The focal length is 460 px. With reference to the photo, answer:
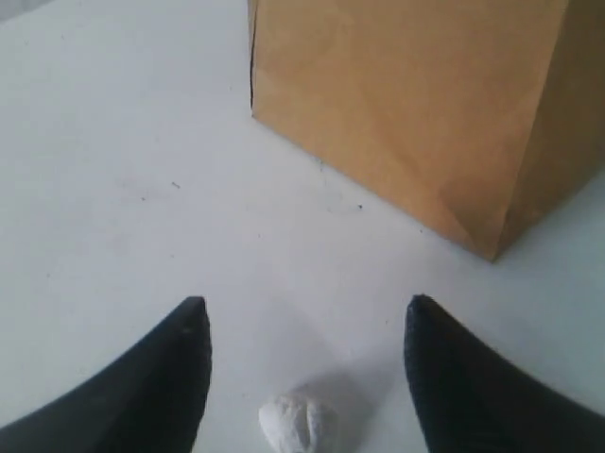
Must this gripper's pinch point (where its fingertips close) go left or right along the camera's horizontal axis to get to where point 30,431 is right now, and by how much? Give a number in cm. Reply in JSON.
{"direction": "left", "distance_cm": 3.8}

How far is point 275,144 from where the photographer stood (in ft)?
0.793

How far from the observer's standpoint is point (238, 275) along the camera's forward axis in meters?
0.193

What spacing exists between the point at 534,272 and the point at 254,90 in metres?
0.153

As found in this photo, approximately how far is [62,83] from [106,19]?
0.280ft

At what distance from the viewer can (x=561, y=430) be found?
6.3cm

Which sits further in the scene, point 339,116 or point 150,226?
point 150,226

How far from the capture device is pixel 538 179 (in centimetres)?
14.7

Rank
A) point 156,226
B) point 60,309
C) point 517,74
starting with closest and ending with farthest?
point 517,74 < point 60,309 < point 156,226

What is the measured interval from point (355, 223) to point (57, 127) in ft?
0.642

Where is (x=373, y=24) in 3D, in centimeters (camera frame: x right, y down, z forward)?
(2.4, -5.9, 15.2)

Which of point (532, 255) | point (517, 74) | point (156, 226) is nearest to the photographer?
point (517, 74)

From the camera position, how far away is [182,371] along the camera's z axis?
10.5 centimetres

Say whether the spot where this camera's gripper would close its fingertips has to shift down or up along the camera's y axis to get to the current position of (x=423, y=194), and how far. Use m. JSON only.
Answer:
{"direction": "up", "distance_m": 0.036}

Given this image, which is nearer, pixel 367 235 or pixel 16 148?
pixel 367 235

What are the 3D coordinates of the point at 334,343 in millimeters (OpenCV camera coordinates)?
(12, 48, 163)

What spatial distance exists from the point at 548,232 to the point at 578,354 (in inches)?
1.94

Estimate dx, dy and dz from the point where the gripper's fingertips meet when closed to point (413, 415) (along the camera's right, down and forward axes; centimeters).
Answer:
(3.3, 3.3, 2.4)

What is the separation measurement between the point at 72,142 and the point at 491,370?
258 millimetres

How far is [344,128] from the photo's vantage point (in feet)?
0.631

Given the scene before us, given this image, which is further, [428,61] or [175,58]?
[175,58]

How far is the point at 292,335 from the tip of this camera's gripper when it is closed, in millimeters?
51

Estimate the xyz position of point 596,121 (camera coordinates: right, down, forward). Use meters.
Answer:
(0.089, -0.025, 0.142)

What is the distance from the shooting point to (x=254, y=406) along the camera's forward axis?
0.155m

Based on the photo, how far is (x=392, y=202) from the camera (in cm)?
19.5

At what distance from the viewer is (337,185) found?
0.214m

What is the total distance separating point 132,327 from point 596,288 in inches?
6.76
